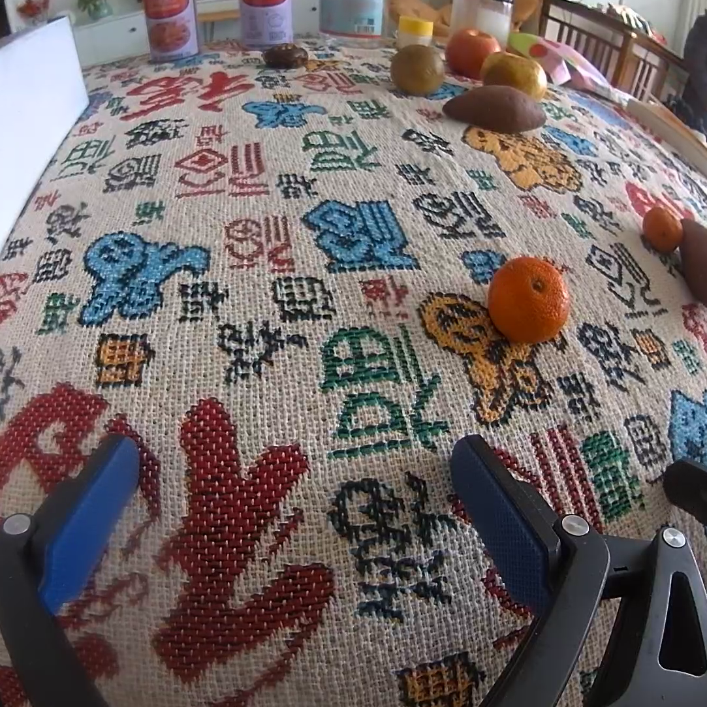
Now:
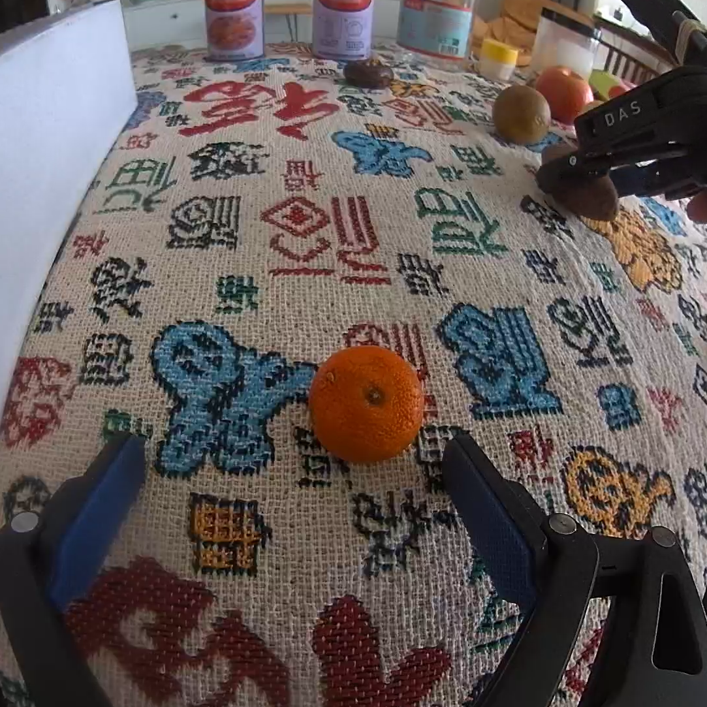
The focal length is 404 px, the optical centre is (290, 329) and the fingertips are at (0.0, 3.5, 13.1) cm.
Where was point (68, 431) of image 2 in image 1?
[21, 313]
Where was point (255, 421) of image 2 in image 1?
[152, 284]
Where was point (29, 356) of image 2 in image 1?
out of view
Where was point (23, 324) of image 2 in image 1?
out of view
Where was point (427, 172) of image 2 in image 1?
[318, 121]
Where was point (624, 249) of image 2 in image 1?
[510, 161]
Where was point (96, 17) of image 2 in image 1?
[50, 32]
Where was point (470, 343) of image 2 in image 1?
[331, 225]
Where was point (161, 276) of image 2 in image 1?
[97, 210]
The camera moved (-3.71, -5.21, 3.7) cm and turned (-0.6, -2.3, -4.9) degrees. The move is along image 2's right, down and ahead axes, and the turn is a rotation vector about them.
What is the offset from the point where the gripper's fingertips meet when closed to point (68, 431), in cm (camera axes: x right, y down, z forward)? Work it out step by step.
In image 1: (21, 313)
Lens distortion: too large to triangulate
Depth by eye ≈ 11.6 cm
Right of the camera ≈ -7.4 cm
Down from the camera ≈ 3.4 cm
Offset = (right, down, depth) - fingertips = (-7.4, 3.4, 11.6) - (0.0, 3.5, 13.1) = (-7.4, -0.1, -1.5) cm
If I closed now, would that point be between the fingertips? no
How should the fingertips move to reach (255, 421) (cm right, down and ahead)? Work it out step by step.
In image 1: (152, 284)
Lens distortion: small
With the camera's turn undone = (152, 284) rotated by (0.6, 2.3, 4.9) degrees = (174, 269)
Disparity in y = 269 - 421 = -152 px
Pixels from centre = 269 - 329 = -60 px
Depth = (focal length * move down - pixels from centre * move ahead) / disparity = (404 * (-5.21) - (-60) * 3.7) / (-152) = (-2104.84 - (-222)) / (-152) = -1882.84 / (-152) = 12.4 cm
Right of the camera = (x - centre x) * depth / focal length = (255 - 290) * 12.4 / 404 = -1.1 cm
Down from the camera = (y - centre y) * depth / focal length = (421 - 329) * 12.4 / 404 = 2.8 cm
Offset = (right, down, depth) - fingertips = (-1.1, 2.8, 12.4) - (0.0, 3.5, 13.1) = (-1.1, -0.7, -0.7) cm
If I closed now, would that point be between the fingertips? yes
